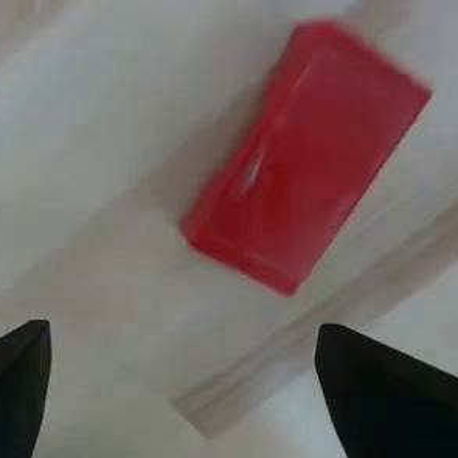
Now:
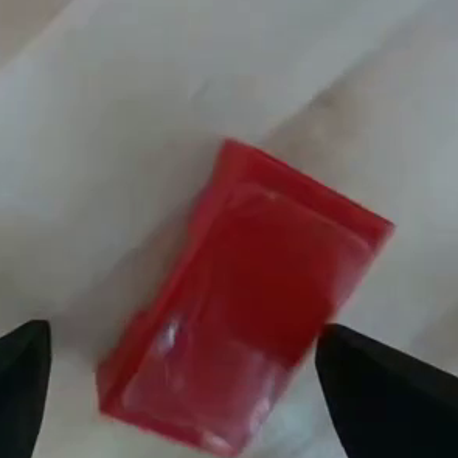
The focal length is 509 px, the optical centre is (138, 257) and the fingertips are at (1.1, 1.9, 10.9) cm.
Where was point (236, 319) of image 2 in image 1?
[302, 165]
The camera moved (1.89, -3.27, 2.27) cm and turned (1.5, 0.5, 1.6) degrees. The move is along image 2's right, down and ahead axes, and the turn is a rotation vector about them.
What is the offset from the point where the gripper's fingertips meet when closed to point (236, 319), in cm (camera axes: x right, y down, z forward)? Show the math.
Match in image 1: (302, 165)
Lens distortion: small
Corrected for the turn = (302, 165) rotated by (-1.5, -0.5, -1.6) degrees = (294, 174)
Parallax in y = 174 - 319 = -145 px
Pixels from centre = 174 - 257 = -83 px
Depth = (focal length * move down - pixels from centre * move ahead) / parallax = (509 * (-3.27) - (-83) * 2.27) / (-145) = (-1664.43 - (-188.41)) / (-145) = -1476.02 / (-145) = 10.2 cm
Right of the camera = (x - centre x) * depth / focal length = (236 - 138) * 10.2 / 509 = 2.0 cm
Down from the camera = (y - centre y) * depth / focal length = (319 - 257) * 10.2 / 509 = 1.2 cm
Offset = (right, down, depth) - fingertips = (2.0, 1.2, 10.2) - (1.1, 1.9, 10.9) = (0.9, -0.7, -0.7) cm
Between the fingers? yes
